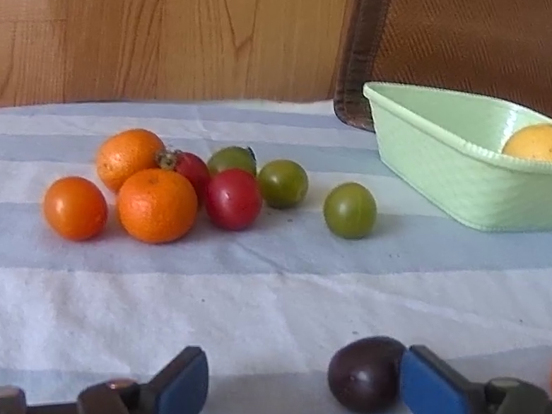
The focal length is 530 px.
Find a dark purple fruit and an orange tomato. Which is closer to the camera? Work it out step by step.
Dark purple fruit: at (363, 375), depth ≈ 16.1 cm
Orange tomato: at (73, 203), depth ≈ 22.1 cm
Compare the depths: 16.1 < 22.1
Closer: dark purple fruit
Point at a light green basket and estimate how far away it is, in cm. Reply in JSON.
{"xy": [442, 139], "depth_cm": 29.6}
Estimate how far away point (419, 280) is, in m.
0.251
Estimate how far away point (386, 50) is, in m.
0.517
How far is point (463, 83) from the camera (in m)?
0.562
